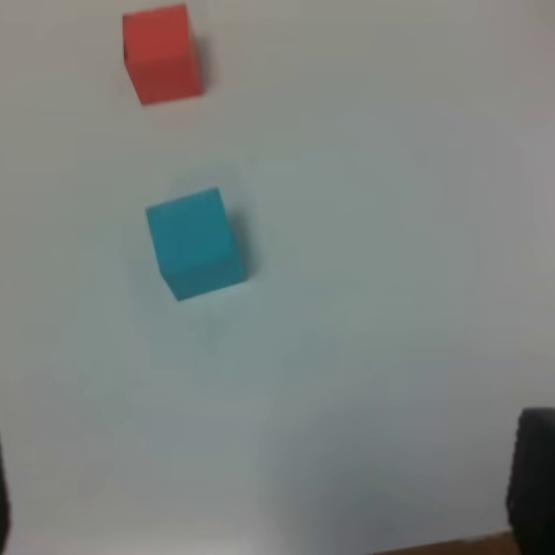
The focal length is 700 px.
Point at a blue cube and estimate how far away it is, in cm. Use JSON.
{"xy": [193, 242], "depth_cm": 34.4}
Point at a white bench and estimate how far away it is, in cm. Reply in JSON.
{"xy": [411, 175], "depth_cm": 38.8}
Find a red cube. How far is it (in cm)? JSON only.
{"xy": [162, 51], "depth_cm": 40.4}
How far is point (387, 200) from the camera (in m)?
0.384
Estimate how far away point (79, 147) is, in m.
0.431
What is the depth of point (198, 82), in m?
0.427
